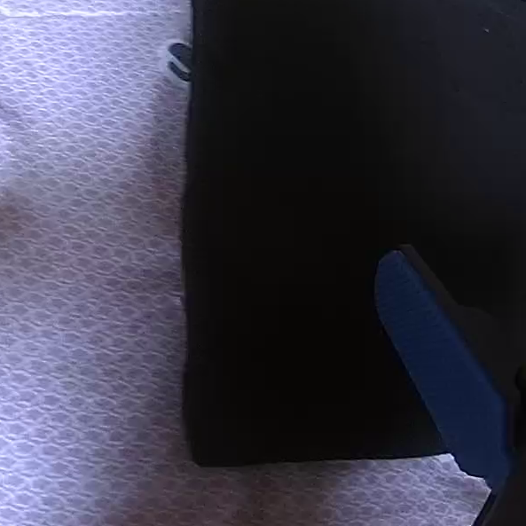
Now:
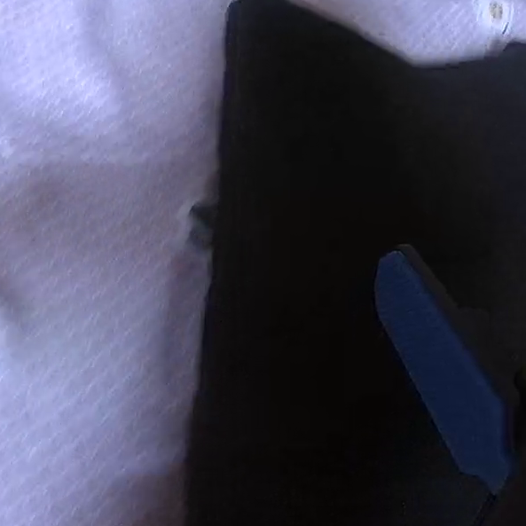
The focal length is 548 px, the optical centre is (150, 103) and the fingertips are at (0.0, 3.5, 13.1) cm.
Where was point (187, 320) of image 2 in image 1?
[174, 132]
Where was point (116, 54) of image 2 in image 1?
out of view
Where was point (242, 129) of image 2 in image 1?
out of view
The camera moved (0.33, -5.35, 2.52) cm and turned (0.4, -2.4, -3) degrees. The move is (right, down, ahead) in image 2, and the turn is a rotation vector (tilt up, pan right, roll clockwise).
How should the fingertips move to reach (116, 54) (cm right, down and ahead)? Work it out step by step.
Match in image 1: out of view, so can't triangulate
Depth by eye ≈ 21.3 cm
Right of the camera = (x − centre x) × depth ÷ focal length = (116 − 150) × 21.3 ÷ 548 = -1.3 cm
Down from the camera = (y − centre y) × depth ÷ focal length = (54 − 103) × 21.3 ÷ 548 = -1.9 cm
Offset = (right, down, depth) − fingertips = (-1.3, -1.9, 21.3) − (0.0, 3.5, 13.1) = (-1.3, -5.4, 8.2) cm
Between the fingers? no
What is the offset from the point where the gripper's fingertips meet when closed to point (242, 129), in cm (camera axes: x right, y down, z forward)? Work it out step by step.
Match in image 1: out of view, so can't triangulate
Depth by eye ≈ 17.4 cm
Right of the camera = (x − centre x) × depth ÷ focal length = (242 − 150) × 17.4 ÷ 548 = 2.9 cm
Down from the camera = (y − centre y) × depth ÷ focal length = (129 − 103) × 17.4 ÷ 548 = 0.8 cm
Offset = (right, down, depth) − fingertips = (2.9, 0.8, 17.4) − (0.0, 3.5, 13.1) = (2.9, -2.7, 4.3) cm
Between the fingers? no
